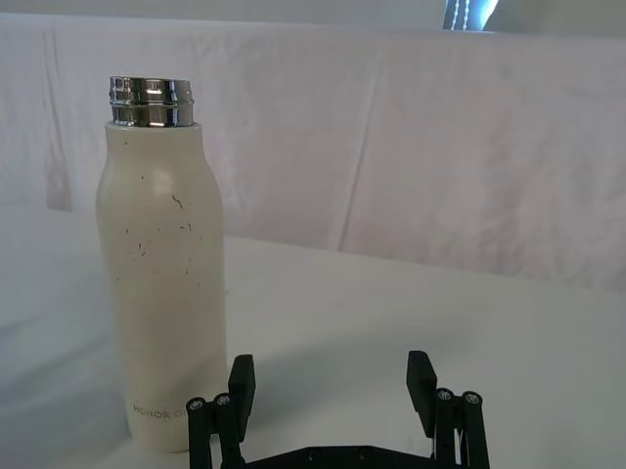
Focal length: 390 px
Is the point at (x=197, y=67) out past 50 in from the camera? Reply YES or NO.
NO
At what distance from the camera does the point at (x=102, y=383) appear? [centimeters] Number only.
29.8
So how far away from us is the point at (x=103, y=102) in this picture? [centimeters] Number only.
63.7
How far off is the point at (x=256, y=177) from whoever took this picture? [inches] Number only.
24.0
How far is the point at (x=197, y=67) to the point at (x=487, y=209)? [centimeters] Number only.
48.1
